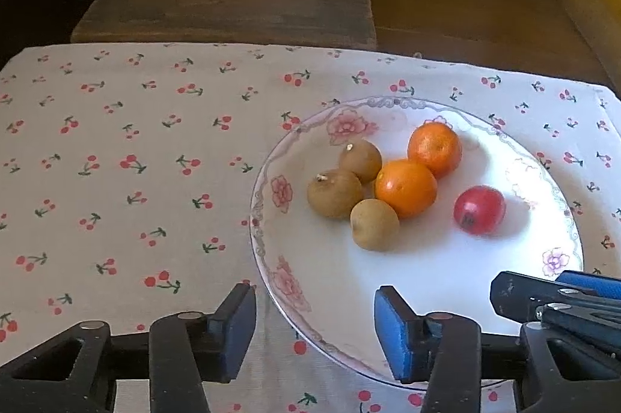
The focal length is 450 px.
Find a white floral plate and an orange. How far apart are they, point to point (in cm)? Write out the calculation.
White floral plate: pixel (320, 280), depth ≈ 22.8 cm
Orange: pixel (404, 183), depth ≈ 24.1 cm
Offset across the image ≈ 6.8 cm
Depth offset = 24.1 - 22.8 = 1.3 cm
Distance = √(offset across the image² + depth offset²) = √(6.8² + 1.3²) = 6.9 cm
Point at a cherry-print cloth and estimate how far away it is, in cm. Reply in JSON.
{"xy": [90, 191], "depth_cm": 25.4}
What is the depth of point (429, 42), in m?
0.822
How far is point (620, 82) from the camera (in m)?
0.809
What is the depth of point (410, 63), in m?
0.353
